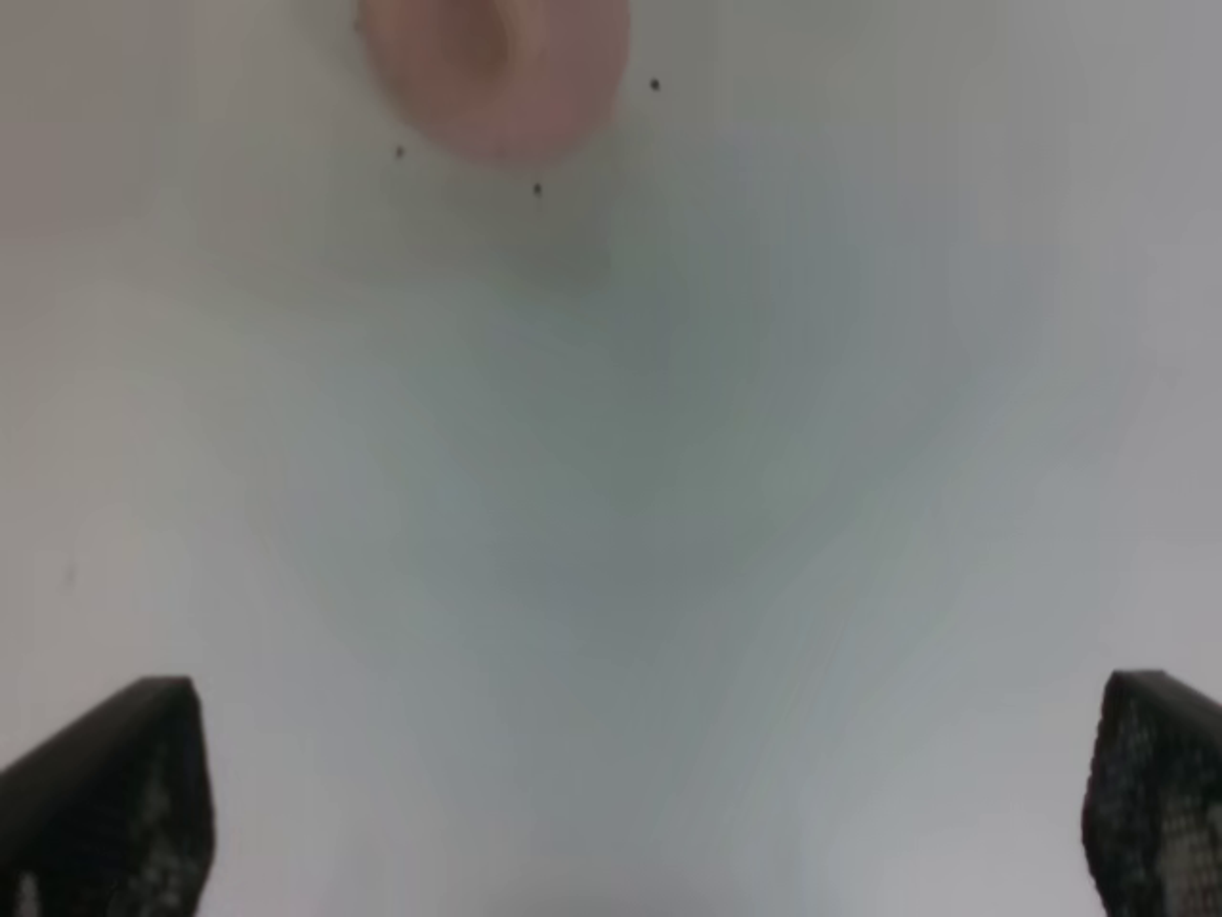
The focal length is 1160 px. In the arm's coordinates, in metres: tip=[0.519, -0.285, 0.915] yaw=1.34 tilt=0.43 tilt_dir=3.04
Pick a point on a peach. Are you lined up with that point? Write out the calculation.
Peach: at (499, 75)
Going straight down, the gripper lands at: (640, 596)
Offset right in the picture ≈ -0.034 m
Offset up in the picture ≈ 0.126 m
Picture right, in the arm's axes = (cos(yaw), sin(yaw)) = (cos(1.34), sin(1.34)) = (0.229, 0.973)
Picture up, in the arm's axes = (-sin(yaw), cos(yaw)) = (-0.973, 0.229)
Move = offset right * picture right + offset up * picture up = -0.034 * (0.229, 0.973) + 0.126 * (-0.973, 0.229) = (-0.130, -0.004) m
Target = tip + move = (0.519, -0.285) + (-0.130, -0.004) = (0.389, -0.289) m
Length of the move = sqrt((-0.130)^2 + (-0.004)^2) = 0.130 m
Lined up (within 0.02 m)? 0.130 >= 0.02, so no
